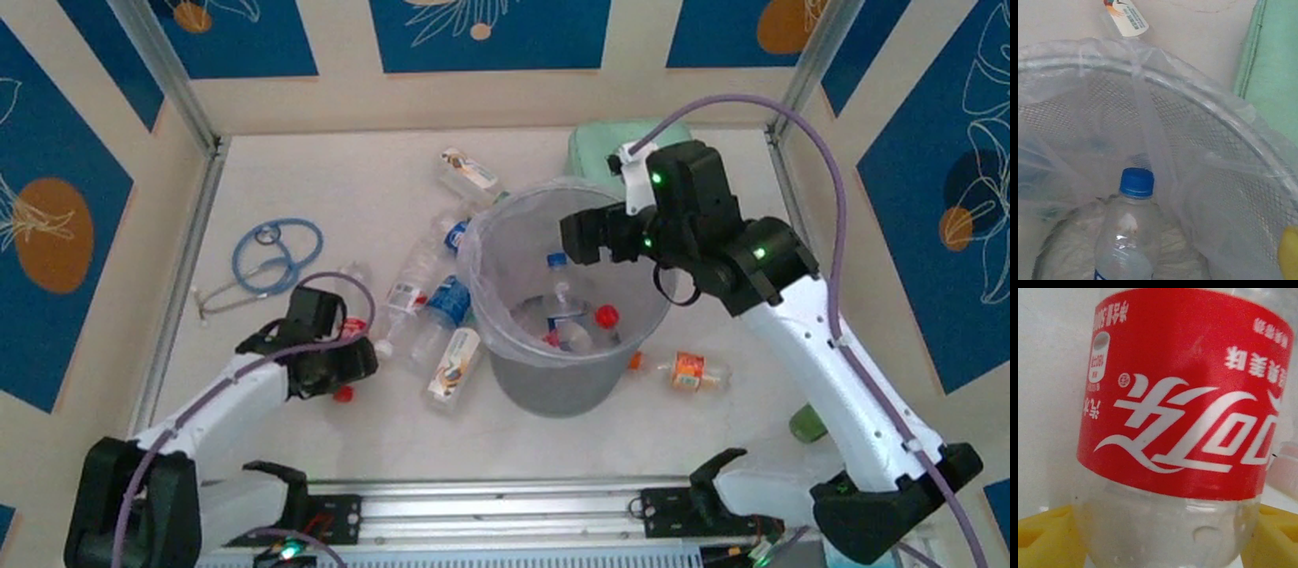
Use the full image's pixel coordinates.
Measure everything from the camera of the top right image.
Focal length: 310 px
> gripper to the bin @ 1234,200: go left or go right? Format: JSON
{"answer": "right"}
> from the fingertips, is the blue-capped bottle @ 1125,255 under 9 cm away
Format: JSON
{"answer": false}
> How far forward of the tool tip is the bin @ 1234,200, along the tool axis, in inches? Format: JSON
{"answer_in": 2.8}
